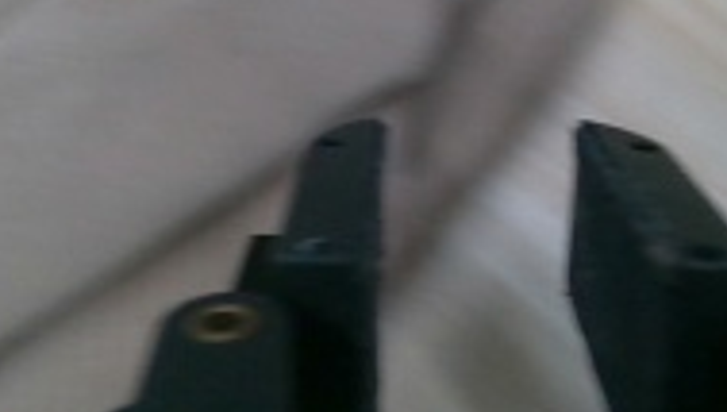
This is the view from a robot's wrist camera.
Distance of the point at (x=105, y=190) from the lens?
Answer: 11.1cm
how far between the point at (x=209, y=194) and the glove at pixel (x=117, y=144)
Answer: 1.5cm
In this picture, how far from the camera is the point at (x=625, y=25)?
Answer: 14.8cm
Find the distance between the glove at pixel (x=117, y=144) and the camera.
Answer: 11.5cm
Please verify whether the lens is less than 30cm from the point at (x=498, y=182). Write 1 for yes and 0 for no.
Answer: 1
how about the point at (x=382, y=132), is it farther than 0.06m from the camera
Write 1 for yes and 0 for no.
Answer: 1
